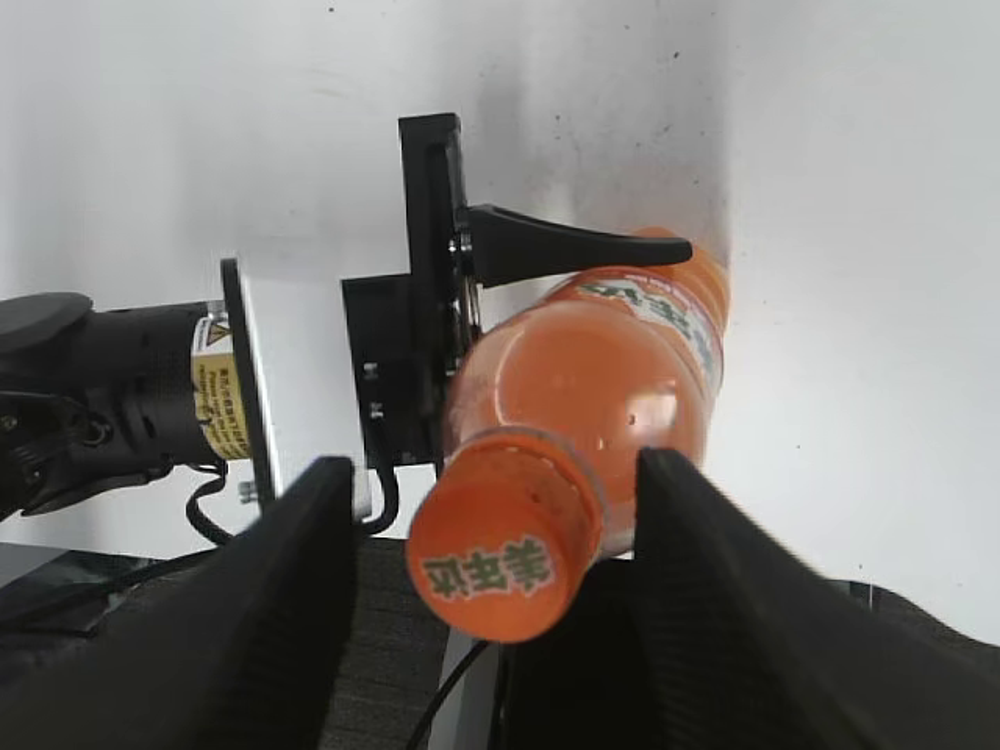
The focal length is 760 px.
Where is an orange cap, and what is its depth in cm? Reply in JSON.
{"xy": [505, 532], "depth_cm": 12.6}
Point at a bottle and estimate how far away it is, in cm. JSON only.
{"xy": [602, 374], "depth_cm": 15.9}
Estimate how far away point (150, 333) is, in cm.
25.9
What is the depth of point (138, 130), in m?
0.417
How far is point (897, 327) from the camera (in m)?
0.320
